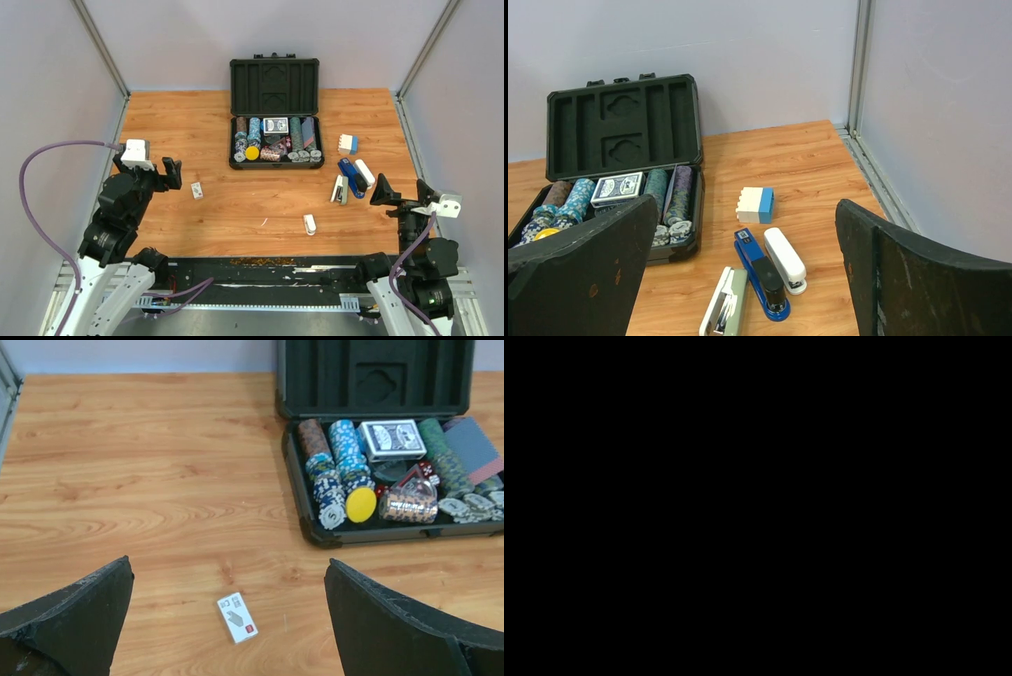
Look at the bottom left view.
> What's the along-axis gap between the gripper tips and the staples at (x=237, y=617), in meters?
about 0.088m
